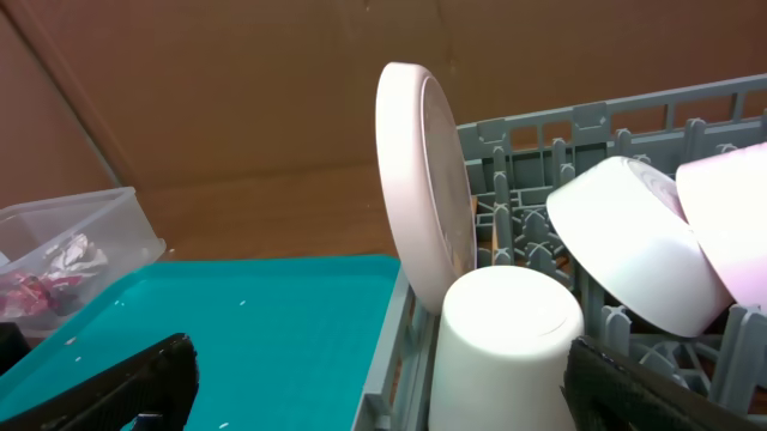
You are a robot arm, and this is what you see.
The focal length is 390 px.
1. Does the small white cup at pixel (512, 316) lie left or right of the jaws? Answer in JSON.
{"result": "right"}
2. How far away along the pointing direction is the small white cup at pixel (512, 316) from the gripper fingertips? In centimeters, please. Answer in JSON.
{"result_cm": 5.0}
